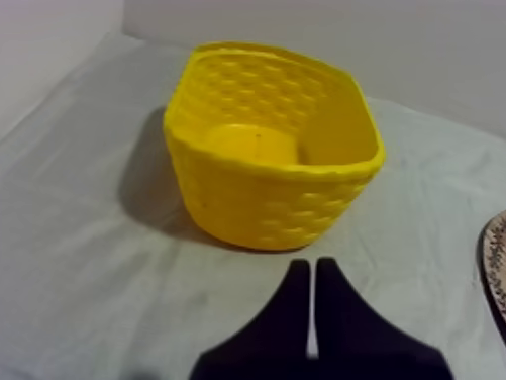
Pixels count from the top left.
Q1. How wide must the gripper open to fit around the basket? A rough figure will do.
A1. 17 centimeters

